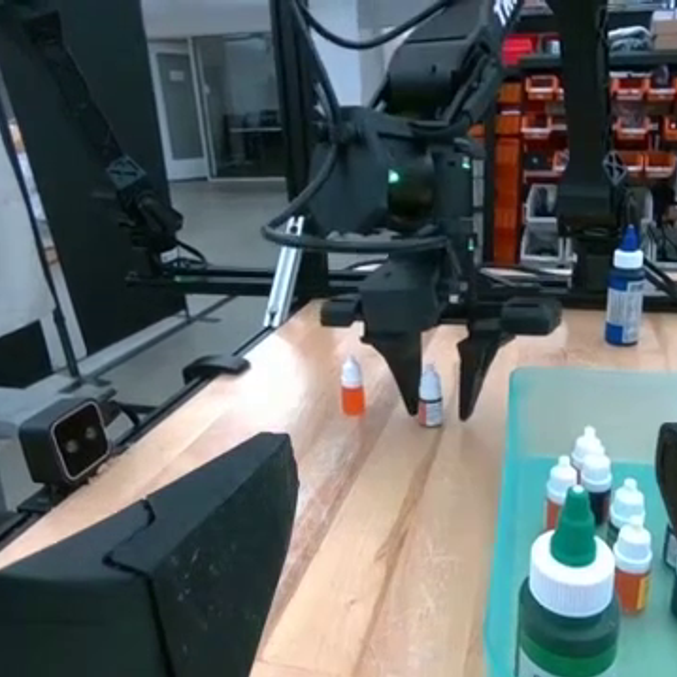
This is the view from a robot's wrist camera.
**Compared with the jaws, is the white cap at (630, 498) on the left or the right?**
Pretty sure it's right.

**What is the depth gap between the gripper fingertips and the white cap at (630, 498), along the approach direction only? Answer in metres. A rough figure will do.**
0.17m from the fingertips.

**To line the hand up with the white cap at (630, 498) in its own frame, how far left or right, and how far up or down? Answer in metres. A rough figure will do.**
Move 0.10m to the right and 0.13m down.

